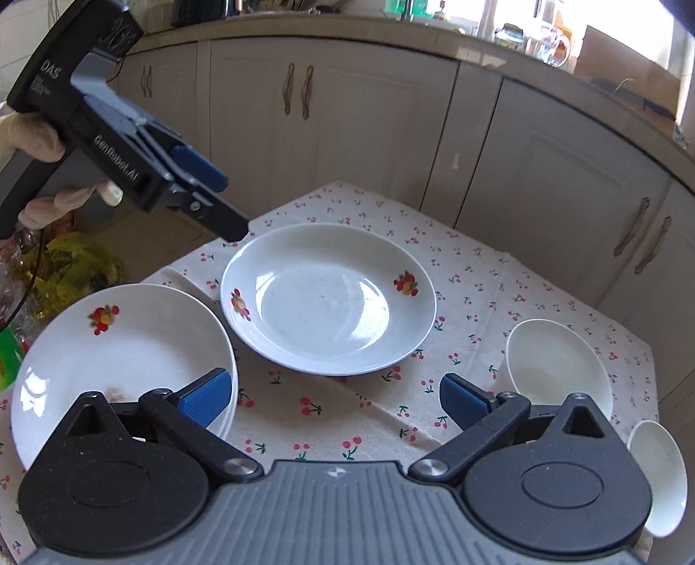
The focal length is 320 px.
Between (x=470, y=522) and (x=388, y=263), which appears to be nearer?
(x=470, y=522)

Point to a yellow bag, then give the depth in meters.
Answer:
(69, 264), 0.810 meters

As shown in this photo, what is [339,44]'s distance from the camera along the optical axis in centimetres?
54.7

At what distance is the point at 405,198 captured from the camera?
0.696m

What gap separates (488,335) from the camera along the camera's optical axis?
0.287 meters

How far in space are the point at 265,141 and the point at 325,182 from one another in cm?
22.8

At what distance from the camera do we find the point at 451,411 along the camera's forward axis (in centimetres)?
11.4

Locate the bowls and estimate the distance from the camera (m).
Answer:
(560, 364), 0.228 m

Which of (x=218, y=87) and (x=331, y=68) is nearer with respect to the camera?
(x=331, y=68)

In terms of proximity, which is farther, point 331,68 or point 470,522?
point 331,68

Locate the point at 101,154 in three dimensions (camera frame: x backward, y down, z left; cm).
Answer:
(-10.8, -6.6, 10.8)

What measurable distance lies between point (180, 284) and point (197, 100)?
3.042 ft

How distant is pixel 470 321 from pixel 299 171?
0.677 m

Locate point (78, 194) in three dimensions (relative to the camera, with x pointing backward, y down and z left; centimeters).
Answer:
(-15.4, -6.9, 17.1)

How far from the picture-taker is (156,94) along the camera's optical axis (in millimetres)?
958

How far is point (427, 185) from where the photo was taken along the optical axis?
0.649m

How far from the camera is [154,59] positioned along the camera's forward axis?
849 mm

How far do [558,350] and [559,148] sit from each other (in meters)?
0.437

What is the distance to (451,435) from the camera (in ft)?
0.687
